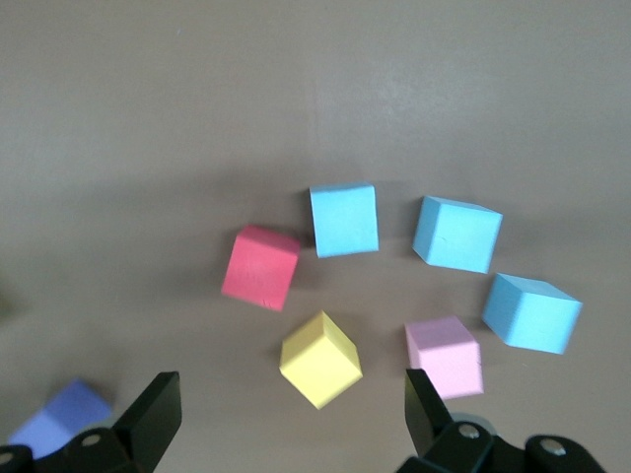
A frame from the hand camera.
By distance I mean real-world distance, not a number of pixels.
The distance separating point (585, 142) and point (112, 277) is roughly twenty-one inches.
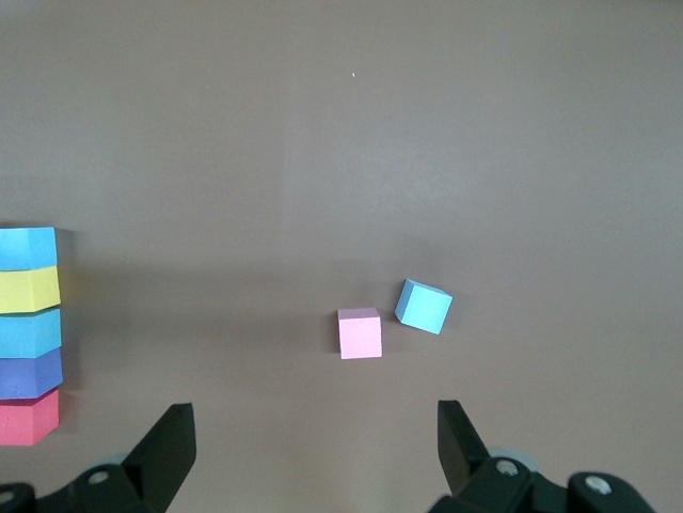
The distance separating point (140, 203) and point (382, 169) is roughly fifteen inches.
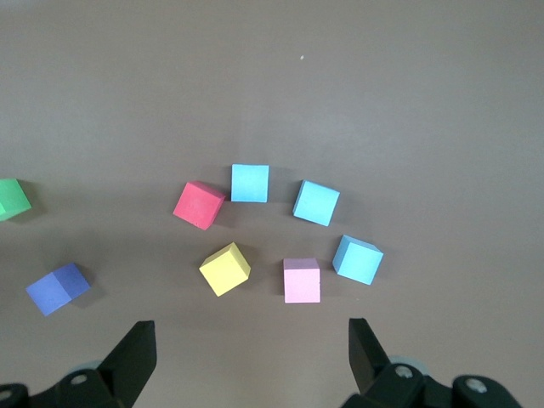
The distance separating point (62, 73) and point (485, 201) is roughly thirty-one inches.
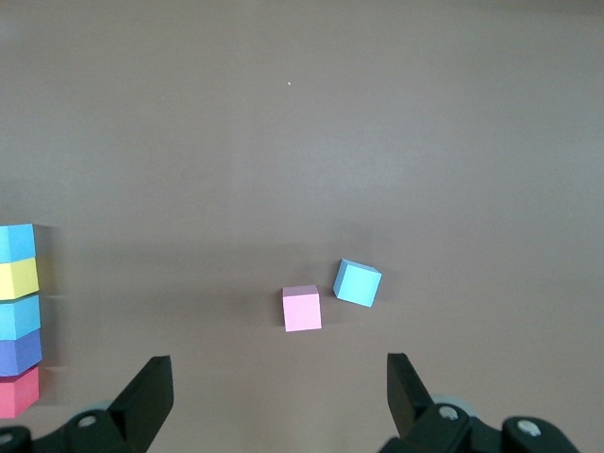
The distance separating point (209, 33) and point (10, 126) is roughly fifteen inches.
